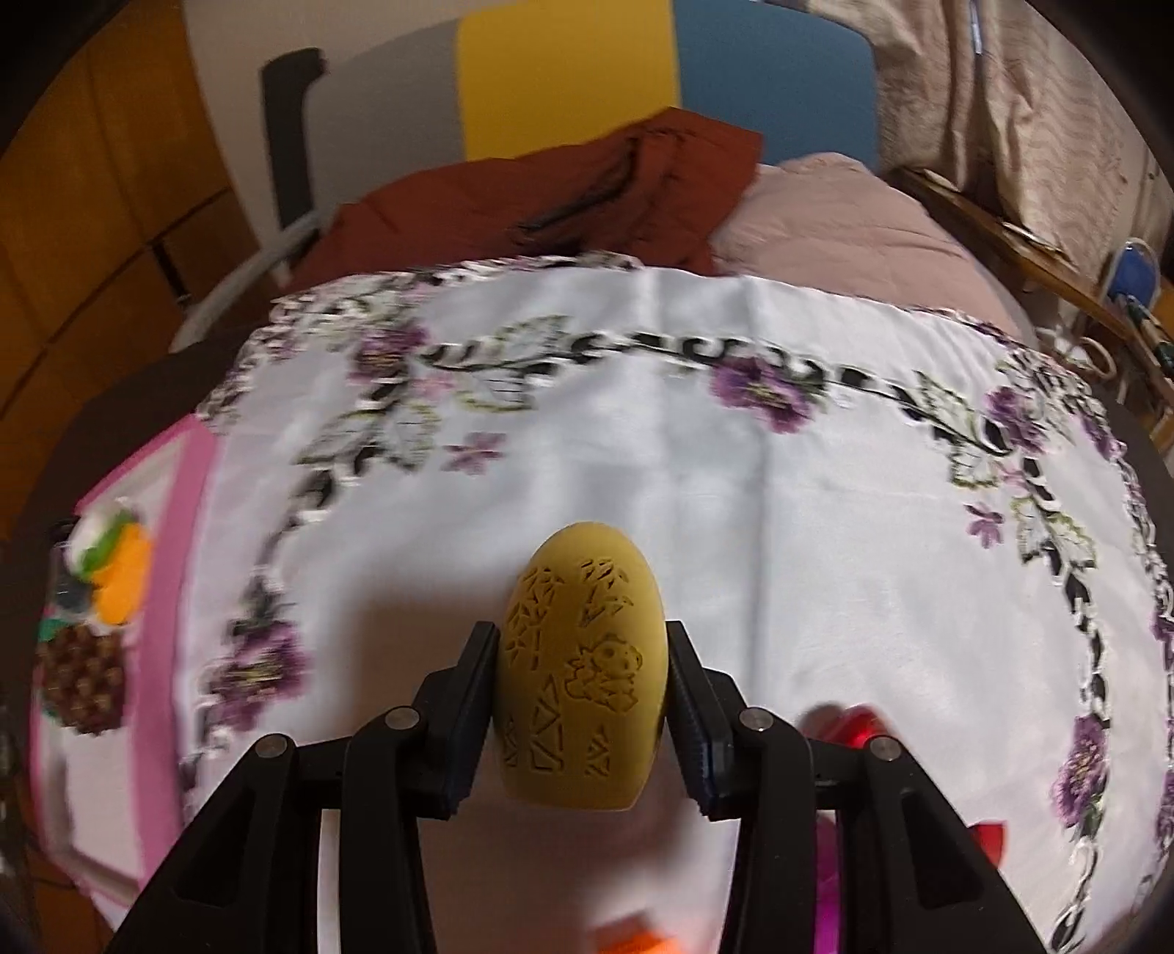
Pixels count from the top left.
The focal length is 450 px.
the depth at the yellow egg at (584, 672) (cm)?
9.0 centimeters
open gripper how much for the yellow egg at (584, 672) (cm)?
3.9 centimeters
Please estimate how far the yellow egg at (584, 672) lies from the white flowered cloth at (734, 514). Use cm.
11.1 centimeters
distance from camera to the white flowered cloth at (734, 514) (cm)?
17.5 centimeters
